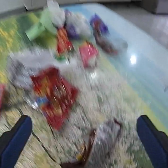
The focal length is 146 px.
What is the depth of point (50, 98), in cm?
19.1
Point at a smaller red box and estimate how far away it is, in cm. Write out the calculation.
Location: (88, 53)
Endpoints: (88, 41), (88, 68)
Apparent span = 68 - 41 = 27 px
Real span ≈ 5.4 cm
Depth = focal length × real span / apparent span = 146 × 5.4 / 27 = 29.2 cm
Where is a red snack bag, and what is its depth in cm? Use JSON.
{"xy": [55, 93], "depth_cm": 19.6}
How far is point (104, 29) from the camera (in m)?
0.376
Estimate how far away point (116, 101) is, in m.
0.233
